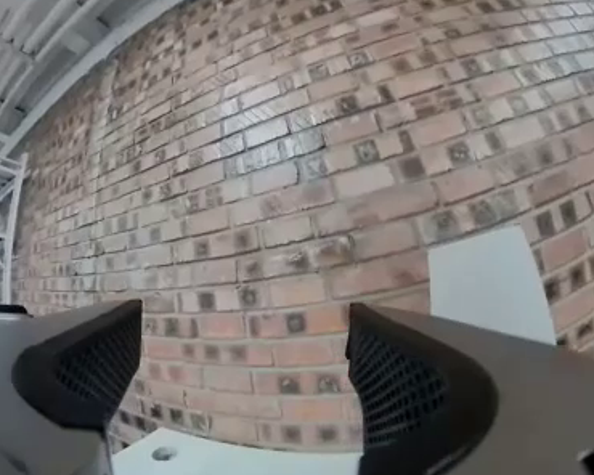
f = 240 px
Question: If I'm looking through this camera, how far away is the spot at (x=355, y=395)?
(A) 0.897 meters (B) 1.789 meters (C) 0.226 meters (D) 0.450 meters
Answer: D

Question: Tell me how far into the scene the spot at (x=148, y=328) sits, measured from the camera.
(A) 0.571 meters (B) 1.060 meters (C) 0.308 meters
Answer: A

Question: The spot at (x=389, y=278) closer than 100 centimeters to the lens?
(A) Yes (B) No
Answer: A

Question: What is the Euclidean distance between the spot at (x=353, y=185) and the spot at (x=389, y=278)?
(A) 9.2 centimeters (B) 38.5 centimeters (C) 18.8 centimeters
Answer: C

